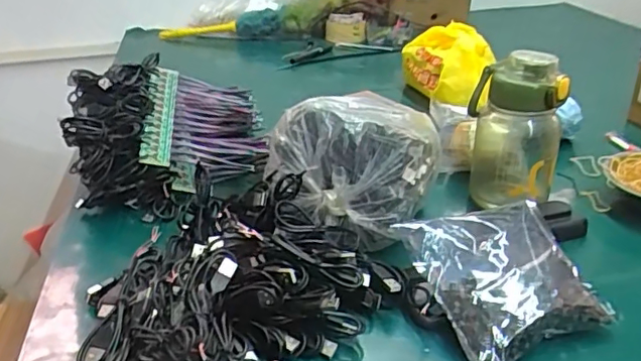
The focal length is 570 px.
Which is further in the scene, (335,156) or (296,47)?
(296,47)

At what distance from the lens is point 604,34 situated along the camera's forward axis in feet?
3.80

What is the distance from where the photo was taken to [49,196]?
146.0 centimetres

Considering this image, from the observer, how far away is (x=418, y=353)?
17.46 inches

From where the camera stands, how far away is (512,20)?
4.248 feet

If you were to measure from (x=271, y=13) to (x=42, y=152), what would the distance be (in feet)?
2.17

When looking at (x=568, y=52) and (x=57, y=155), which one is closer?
(x=568, y=52)

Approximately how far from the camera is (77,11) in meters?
1.39

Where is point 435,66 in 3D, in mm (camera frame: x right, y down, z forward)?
(178, -177, 879)

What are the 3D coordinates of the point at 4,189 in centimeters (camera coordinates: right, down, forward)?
(-80.6, 2.2, 145.2)

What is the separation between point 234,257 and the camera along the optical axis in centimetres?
47.9

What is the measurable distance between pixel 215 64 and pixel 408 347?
3.346 feet

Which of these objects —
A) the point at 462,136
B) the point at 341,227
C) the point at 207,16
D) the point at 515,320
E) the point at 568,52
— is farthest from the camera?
the point at 207,16

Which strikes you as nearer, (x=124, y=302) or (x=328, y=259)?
(x=124, y=302)

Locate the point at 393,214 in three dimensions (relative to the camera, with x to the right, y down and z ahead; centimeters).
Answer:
(6.9, 3.2, 54.1)

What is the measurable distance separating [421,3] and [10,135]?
3.350 ft

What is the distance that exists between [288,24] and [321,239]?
85.4 cm

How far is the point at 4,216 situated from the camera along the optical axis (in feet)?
4.88

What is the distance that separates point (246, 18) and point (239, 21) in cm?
1.8

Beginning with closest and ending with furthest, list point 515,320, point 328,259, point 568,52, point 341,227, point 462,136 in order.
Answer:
point 515,320, point 328,259, point 341,227, point 462,136, point 568,52

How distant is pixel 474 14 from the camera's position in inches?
53.58

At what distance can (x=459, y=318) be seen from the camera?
0.45 meters

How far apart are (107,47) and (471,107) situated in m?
1.03
